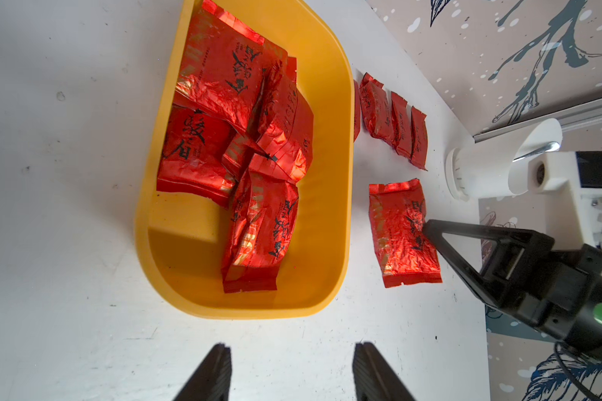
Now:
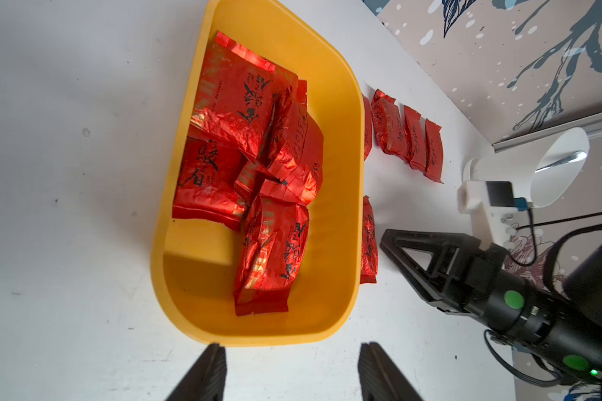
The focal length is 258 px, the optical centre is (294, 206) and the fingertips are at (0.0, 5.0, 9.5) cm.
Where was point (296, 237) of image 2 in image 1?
[285, 215]
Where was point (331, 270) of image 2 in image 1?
[320, 249]
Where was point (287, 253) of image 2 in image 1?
[277, 231]
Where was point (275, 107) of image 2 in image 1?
[264, 81]
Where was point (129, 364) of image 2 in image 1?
[112, 341]
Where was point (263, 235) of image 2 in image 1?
[252, 211]
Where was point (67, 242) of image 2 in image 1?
[41, 214]
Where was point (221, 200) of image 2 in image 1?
[208, 174]
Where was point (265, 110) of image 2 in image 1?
[255, 82]
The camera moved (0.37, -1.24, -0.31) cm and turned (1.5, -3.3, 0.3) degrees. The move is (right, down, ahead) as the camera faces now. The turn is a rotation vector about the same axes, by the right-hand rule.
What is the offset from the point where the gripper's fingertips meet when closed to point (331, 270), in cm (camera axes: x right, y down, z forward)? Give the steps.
Match in image 1: (320, 249)
Lens distortion: small, but non-square pixels can throw off triangulation
Estimated depth ≈ 23.7 cm
Right of the camera ≈ 3.4 cm
Down from the camera ≈ 5.5 cm
From the fingertips = (right, down, depth) - fingertips = (3.4, 5.5, 23.7) - (0.0, 5.0, 9.5) = (3.4, 0.5, 14.2) cm
Between the fingers? no
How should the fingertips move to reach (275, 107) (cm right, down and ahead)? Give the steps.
Match in image 1: (264, 81)
Lens distortion: small, but non-square pixels can throw off triangulation
Estimated depth ≈ 23.5 cm
Right of the camera ≈ -1.7 cm
Down from the camera ≈ -8.5 cm
From the fingertips = (right, down, depth) - fingertips = (-1.7, -8.5, 23.5) - (0.0, 5.0, 9.5) = (-1.7, -13.5, 14.0) cm
Between the fingers? no
